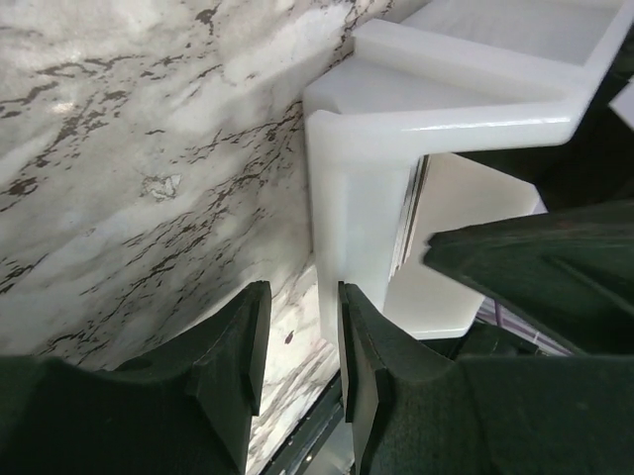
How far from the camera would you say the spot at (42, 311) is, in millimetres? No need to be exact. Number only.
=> 90
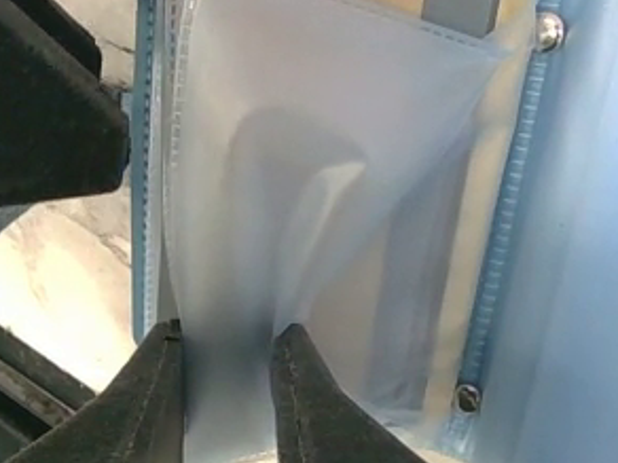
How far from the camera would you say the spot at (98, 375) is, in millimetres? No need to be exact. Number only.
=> 213
